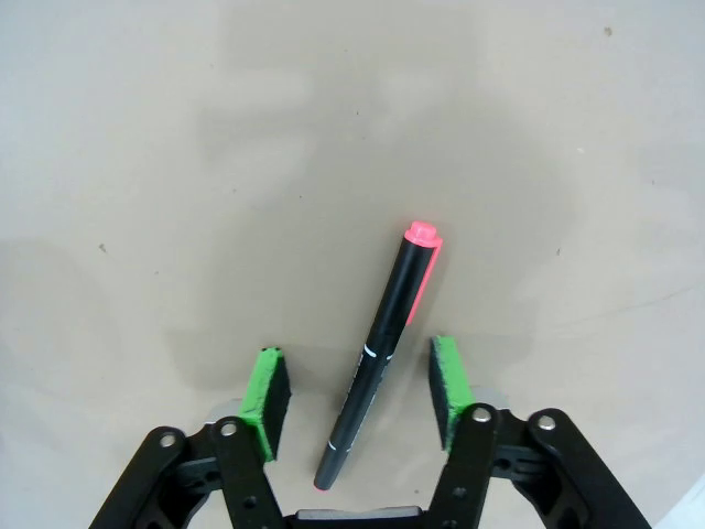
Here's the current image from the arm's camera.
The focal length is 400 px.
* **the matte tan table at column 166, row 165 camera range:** 114 millimeters
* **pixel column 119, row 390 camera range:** 150 millimeters
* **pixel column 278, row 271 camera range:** 130 millimeters
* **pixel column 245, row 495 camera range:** 75 millimeters
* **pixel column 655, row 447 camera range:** 195 millimeters
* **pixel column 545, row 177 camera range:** 121 millimeters
